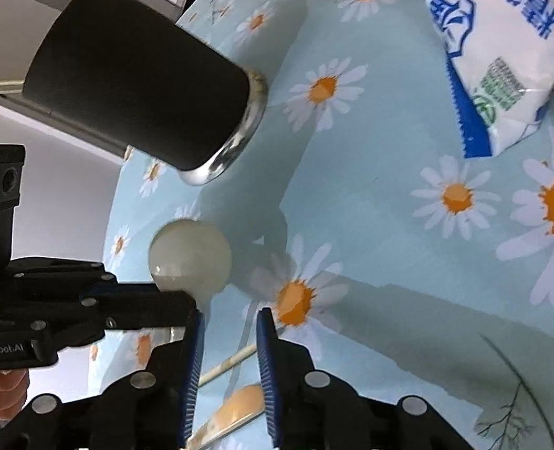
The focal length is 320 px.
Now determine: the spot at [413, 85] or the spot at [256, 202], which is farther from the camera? spot at [256, 202]
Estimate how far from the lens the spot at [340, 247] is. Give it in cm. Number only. 15.1
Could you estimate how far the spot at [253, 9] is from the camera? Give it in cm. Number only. 33.3
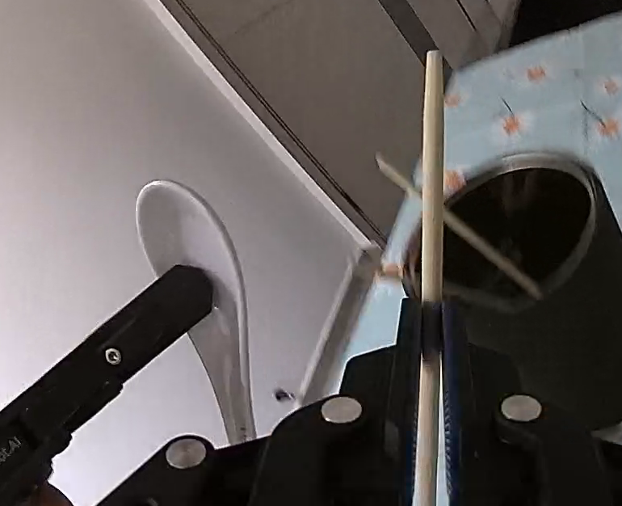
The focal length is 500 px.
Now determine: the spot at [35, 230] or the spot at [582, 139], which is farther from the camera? spot at [35, 230]
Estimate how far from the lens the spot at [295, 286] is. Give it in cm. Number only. 186.1
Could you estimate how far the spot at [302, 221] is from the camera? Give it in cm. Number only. 192.0
